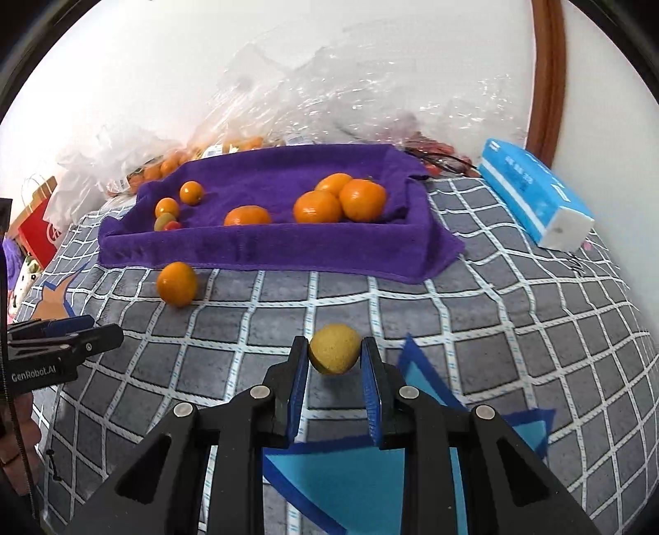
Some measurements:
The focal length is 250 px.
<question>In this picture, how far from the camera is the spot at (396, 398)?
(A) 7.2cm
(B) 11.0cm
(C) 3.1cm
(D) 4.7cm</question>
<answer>(A)</answer>
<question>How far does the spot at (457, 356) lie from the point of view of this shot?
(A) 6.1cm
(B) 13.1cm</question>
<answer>(B)</answer>
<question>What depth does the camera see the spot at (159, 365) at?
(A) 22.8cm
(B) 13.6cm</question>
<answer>(B)</answer>
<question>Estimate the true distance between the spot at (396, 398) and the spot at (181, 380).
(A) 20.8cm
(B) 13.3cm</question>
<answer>(B)</answer>
